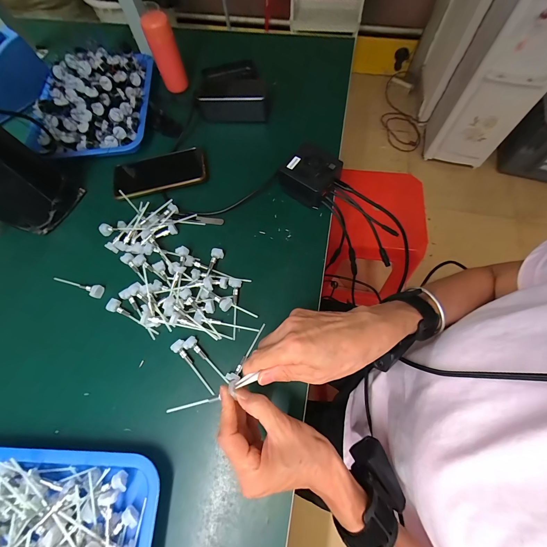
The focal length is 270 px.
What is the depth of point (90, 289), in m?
0.397
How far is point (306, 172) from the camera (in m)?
0.407
